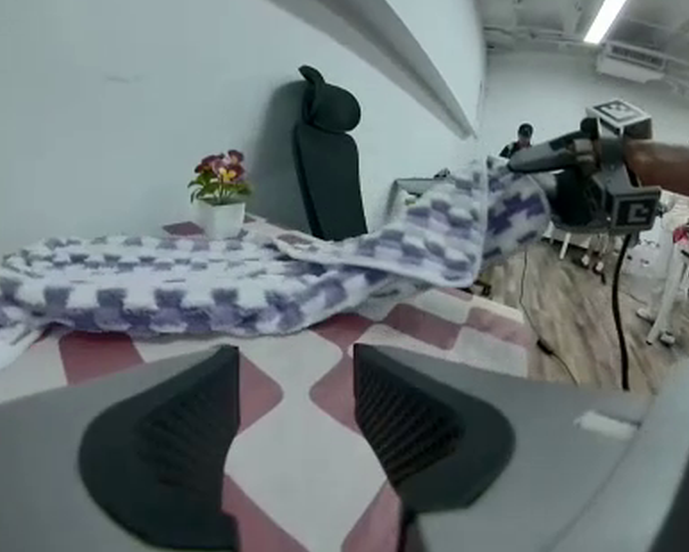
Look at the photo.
Along the camera's viewing axis, the surface at column 263, row 352 is 24 cm out.
Along the camera's viewing axis, the surface at column 307, row 61 is 65 cm out.
Along the camera's viewing axis, the surface at column 122, row 118 is 33 cm out.
Along the camera's viewing axis, the surface at column 438, row 367 is 8 cm out.
Along the camera's viewing axis, the surface at column 329, row 399 is 21 cm out.
Along the camera's viewing axis, the surface at column 447, row 274 is 29 cm out.
